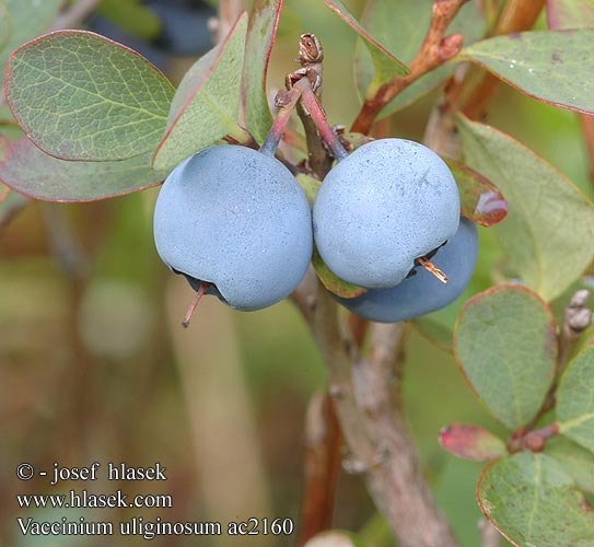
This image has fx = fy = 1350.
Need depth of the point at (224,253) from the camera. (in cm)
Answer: I'd estimate 7.6 cm.
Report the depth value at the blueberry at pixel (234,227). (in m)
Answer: About 0.076 m from the camera.
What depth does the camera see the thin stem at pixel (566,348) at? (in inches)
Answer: It's roughly 3.9 in from the lens.
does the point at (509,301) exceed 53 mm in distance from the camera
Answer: yes
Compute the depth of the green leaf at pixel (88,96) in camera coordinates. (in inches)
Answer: It's roughly 3.2 in from the lens.
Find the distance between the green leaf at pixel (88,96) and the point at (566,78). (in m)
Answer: I get 0.030 m.
